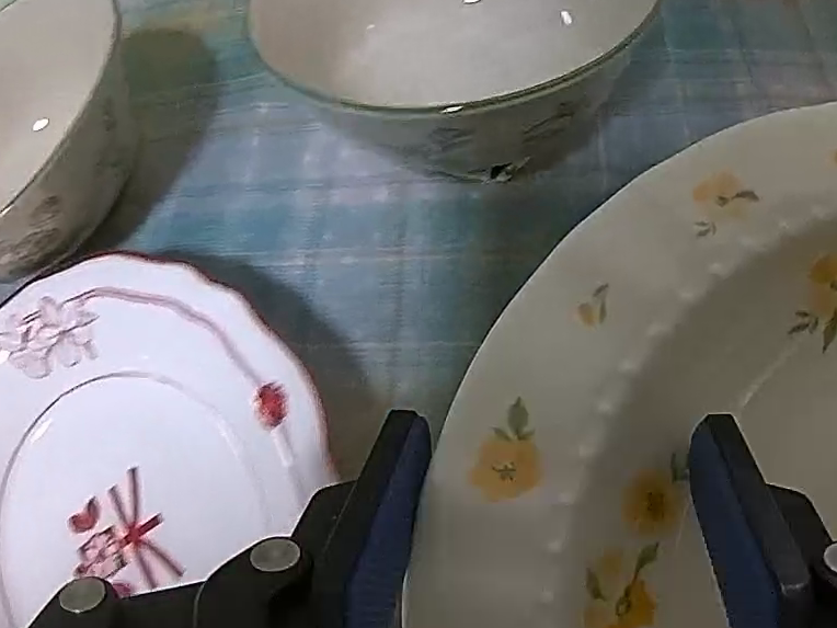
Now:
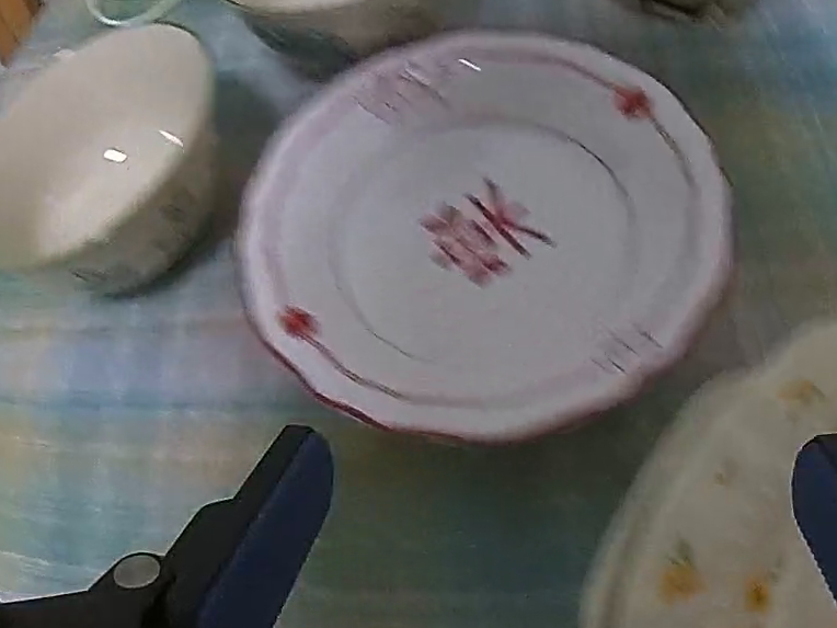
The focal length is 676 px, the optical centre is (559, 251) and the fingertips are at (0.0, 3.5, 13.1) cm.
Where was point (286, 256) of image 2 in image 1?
out of view
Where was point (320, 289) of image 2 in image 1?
out of view
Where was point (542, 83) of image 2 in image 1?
[185, 343]
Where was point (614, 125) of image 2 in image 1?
[252, 422]
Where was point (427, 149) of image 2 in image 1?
[76, 415]
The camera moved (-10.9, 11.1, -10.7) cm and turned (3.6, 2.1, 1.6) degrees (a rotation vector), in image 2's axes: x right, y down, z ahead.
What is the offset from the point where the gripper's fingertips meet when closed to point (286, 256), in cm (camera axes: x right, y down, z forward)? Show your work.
In image 1: out of view, so can't triangulate
Depth by eye ≈ 22.8 cm
Right of the camera ≈ -9.8 cm
Down from the camera ≈ 0.2 cm
Offset = (right, down, depth) − fingertips = (-9.8, 0.2, 22.8) − (0.0, 3.5, 13.1) = (-9.8, -3.3, 9.7) cm
If I closed now, would that point be between the fingertips? no
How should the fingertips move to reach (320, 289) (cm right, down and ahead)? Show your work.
In image 1: out of view, so can't triangulate
Depth by eye ≈ 23.0 cm
Right of the camera ≈ -8.5 cm
Down from the camera ≈ 1.4 cm
Offset = (right, down, depth) − fingertips = (-8.5, 1.4, 23.0) − (0.0, 3.5, 13.1) = (-8.5, -2.1, 9.9) cm
If I closed now, would that point be between the fingertips? no
